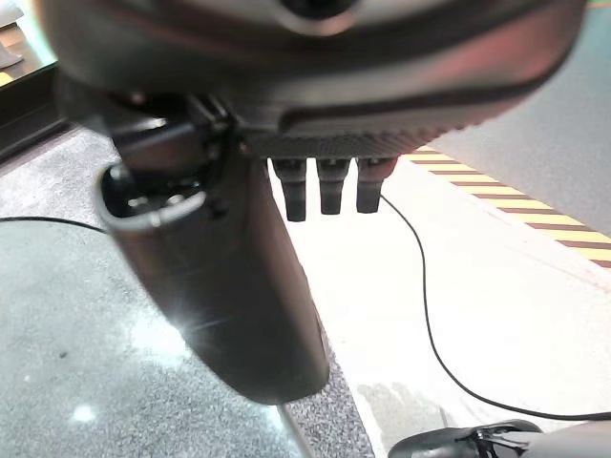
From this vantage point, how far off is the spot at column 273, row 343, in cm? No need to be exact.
8
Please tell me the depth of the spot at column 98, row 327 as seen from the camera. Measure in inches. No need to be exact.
20
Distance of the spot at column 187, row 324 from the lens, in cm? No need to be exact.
7
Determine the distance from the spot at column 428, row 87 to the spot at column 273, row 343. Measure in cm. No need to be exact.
7
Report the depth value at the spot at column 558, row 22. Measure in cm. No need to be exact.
4
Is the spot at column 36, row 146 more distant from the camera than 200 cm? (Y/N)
N.
